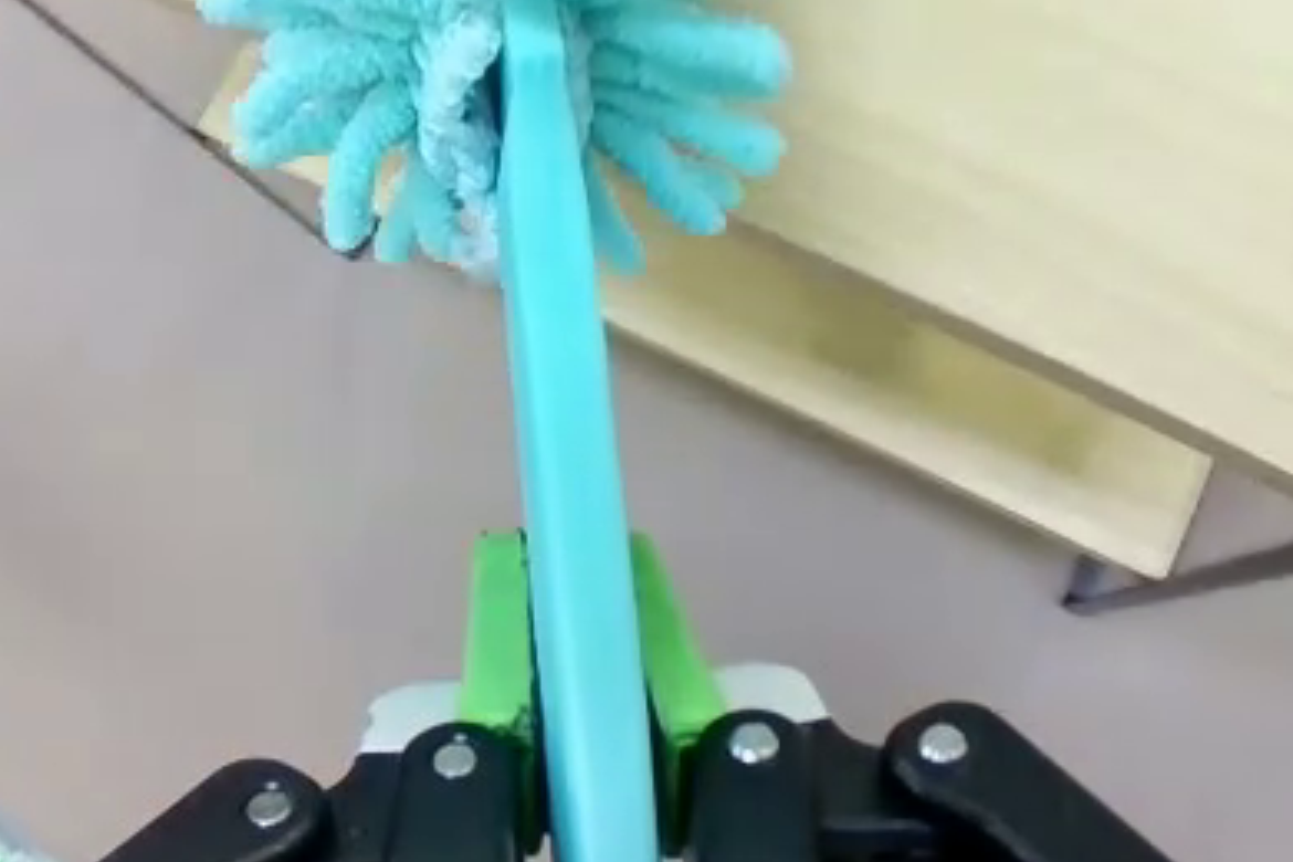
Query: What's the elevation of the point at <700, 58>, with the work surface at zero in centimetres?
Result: around 5 cm
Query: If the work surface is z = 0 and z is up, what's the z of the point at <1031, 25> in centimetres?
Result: around 0 cm
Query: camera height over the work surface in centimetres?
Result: around 20 cm
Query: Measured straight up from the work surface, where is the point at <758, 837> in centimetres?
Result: around 9 cm
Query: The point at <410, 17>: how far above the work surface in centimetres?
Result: around 7 cm
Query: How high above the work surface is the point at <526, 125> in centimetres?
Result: around 8 cm
